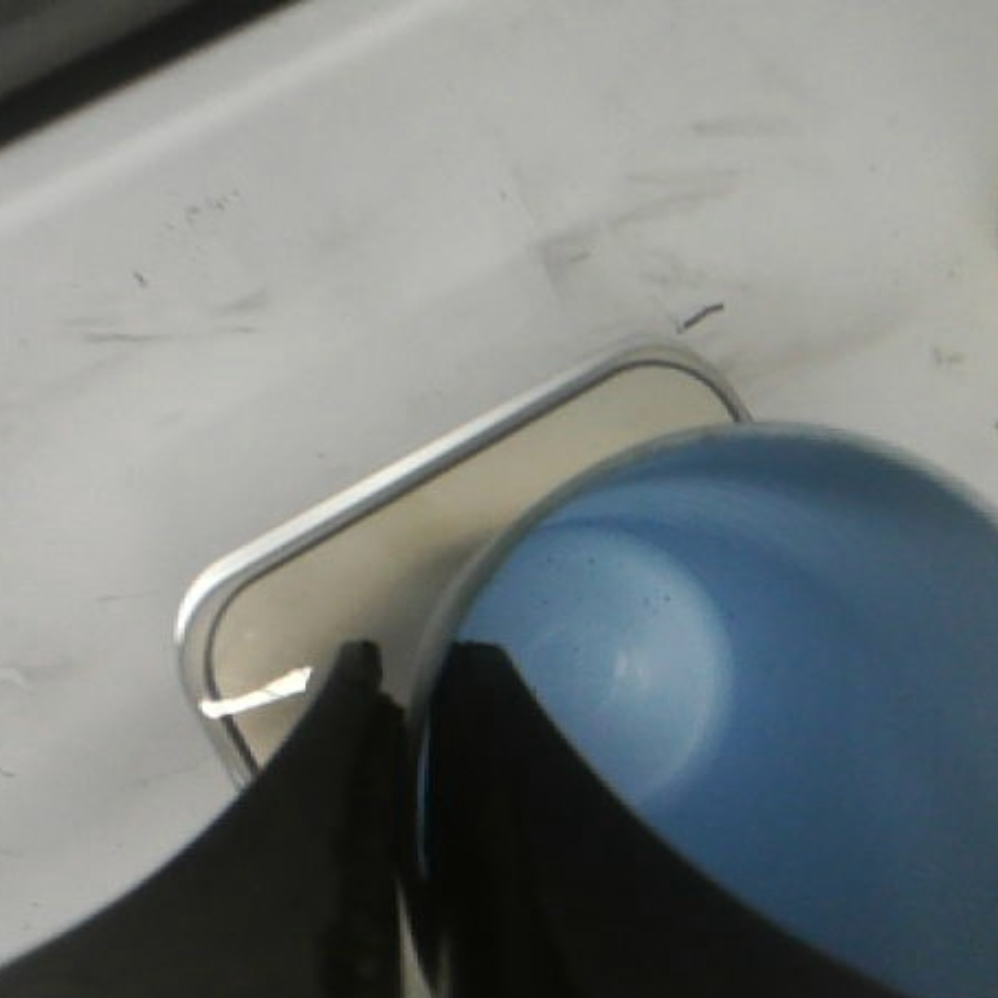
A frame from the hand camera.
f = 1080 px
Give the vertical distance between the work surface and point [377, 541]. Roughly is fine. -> 42 millimeters
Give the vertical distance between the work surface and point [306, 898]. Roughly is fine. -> 202 millimeters
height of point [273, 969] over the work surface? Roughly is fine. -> 212 millimeters
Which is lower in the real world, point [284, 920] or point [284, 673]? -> point [284, 673]
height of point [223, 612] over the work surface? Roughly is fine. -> 38 millimeters
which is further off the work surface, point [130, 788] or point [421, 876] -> point [421, 876]
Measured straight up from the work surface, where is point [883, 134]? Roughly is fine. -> 0 millimeters
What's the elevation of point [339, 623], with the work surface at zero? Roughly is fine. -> 40 millimeters
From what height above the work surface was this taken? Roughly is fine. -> 277 millimeters
